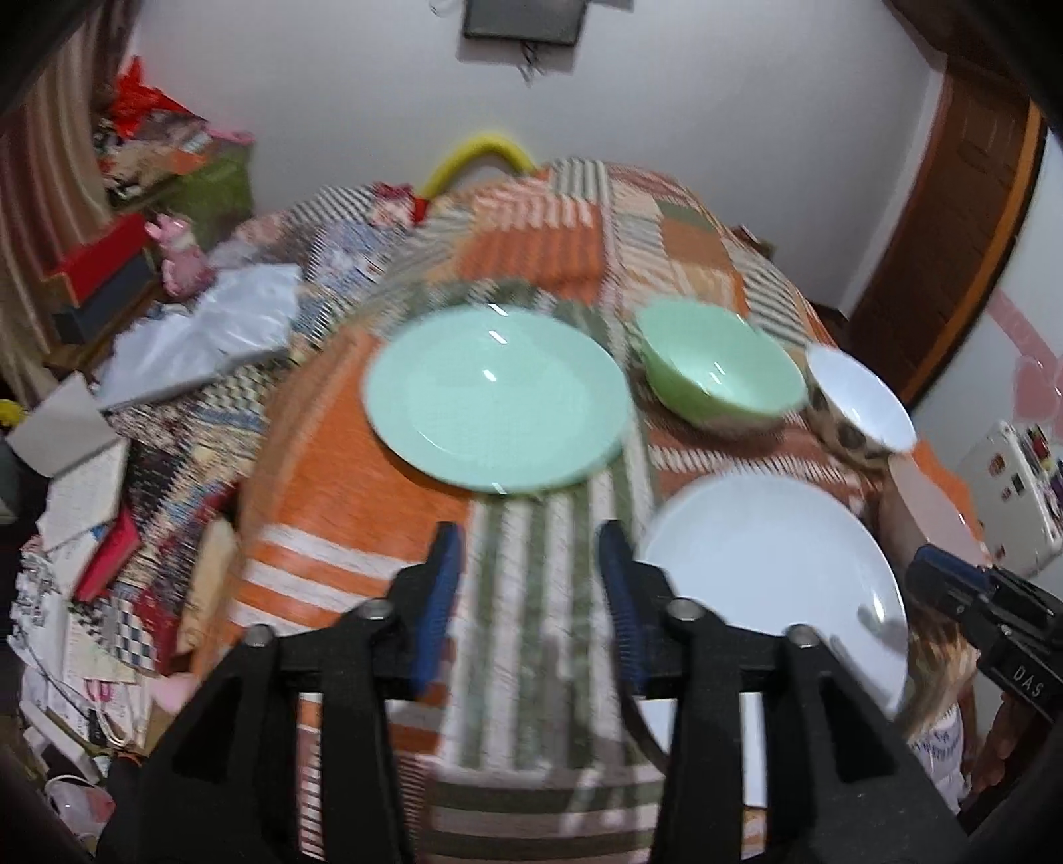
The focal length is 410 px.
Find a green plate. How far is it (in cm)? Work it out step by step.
Position in the image: (495, 401)
Endpoints: (364, 380), (630, 420)
Span in the image = sqrt((630 - 364)**2 + (420 - 380)**2) = 269 px
True span ~ 18.3 cm
Depth = focal length * true span / span in the image = 410 * 18.3 / 269 = 27.9 cm
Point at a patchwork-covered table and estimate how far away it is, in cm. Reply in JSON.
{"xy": [373, 505], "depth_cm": 21.2}
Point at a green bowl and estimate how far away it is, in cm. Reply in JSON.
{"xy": [719, 369], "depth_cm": 33.3}
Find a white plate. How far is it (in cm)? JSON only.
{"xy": [771, 563], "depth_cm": 20.1}
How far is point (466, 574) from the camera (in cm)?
19.6
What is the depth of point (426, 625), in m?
0.074
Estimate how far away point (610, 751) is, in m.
0.135
